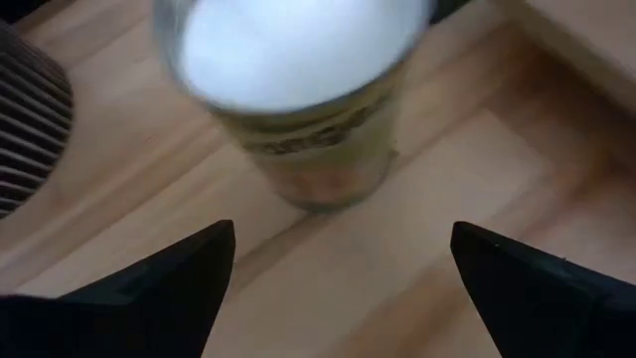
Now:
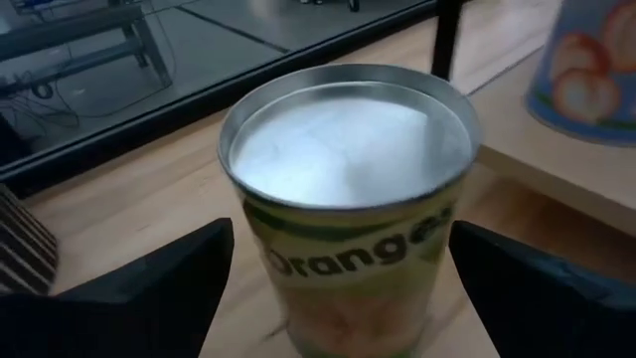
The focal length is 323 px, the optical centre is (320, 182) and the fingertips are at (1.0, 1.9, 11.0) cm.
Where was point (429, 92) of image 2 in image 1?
out of view
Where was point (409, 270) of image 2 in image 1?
[354, 144]
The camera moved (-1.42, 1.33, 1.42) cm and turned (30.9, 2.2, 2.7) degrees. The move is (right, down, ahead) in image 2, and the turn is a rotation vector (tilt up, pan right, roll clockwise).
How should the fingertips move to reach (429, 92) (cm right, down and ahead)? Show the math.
In image 1: out of view, so can't triangulate
Estimated depth: about 9.8 cm
Right of the camera = (x - centre x) * depth / focal length = (429 - 320) * 9.8 / 323 = 3.3 cm
Down from the camera = (y - centre y) * depth / focal length = (92 - 182) * 9.8 / 323 = -2.7 cm
From the fingertips = (right, down, depth) - fingertips = (3.3, -2.7, 9.8) - (1.0, 1.9, 11.0) = (2.3, -4.6, -1.2) cm
Would closing now pinch that exact spot? no
